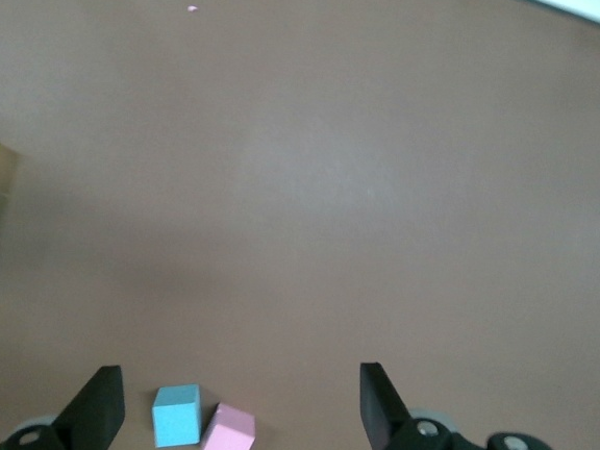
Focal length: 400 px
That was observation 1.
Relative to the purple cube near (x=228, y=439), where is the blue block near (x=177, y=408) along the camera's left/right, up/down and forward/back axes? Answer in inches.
Left 2.8 inches; up 1.9 inches; back 0.4 inches
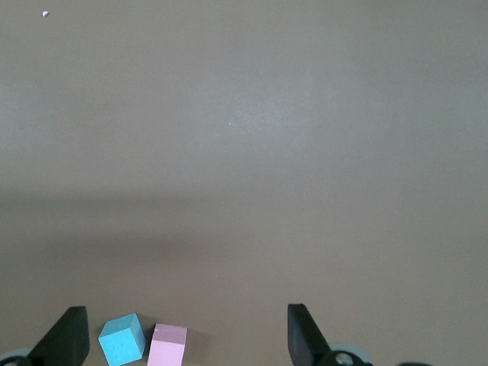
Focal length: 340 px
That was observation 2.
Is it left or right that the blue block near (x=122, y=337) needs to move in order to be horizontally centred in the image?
Right
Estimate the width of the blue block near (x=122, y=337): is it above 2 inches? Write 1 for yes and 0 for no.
1
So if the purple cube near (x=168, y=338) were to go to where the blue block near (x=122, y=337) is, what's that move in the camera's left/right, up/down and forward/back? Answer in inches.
Left 3.1 inches; up 0.4 inches; back 0.7 inches
